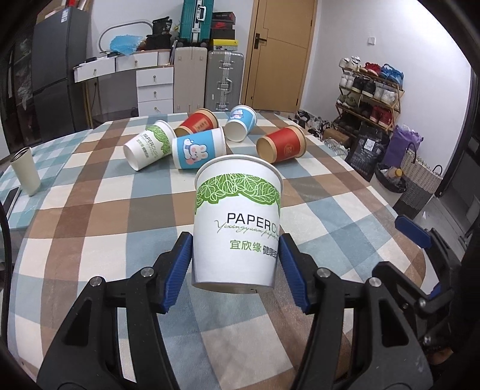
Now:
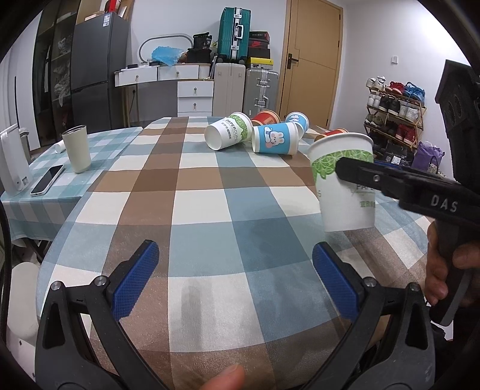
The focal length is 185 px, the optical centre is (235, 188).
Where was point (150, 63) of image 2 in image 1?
[108, 54]
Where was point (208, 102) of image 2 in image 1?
[168, 89]
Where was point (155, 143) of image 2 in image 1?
[84, 165]
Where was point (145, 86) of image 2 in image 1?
[105, 78]
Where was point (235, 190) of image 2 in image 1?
[139, 234]
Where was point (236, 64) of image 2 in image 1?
[197, 47]
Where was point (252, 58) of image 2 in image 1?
[215, 40]
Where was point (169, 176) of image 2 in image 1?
[83, 216]
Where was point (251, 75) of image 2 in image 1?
[213, 58]
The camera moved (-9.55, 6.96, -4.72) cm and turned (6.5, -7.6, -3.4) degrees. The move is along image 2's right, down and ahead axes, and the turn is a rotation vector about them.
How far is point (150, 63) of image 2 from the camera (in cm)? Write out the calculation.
Match in image 1: (108, 54)
Lens distortion: too large to triangulate
Depth by eye ≈ 131.3 cm
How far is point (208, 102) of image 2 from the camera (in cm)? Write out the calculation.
Match in image 1: (168, 89)
Lens distortion: too large to triangulate
Depth by eye ≈ 164.7 cm
